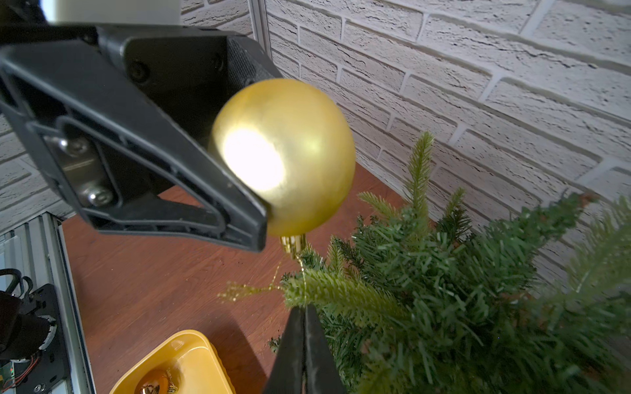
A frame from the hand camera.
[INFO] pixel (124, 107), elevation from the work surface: 43.9 centimetres
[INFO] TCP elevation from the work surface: 37.1 centimetres
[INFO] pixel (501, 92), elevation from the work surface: 27.1 centimetres
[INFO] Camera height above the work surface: 47.8 centimetres
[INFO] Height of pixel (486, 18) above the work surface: 34.3 centimetres
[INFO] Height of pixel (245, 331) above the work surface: 0.0 centimetres
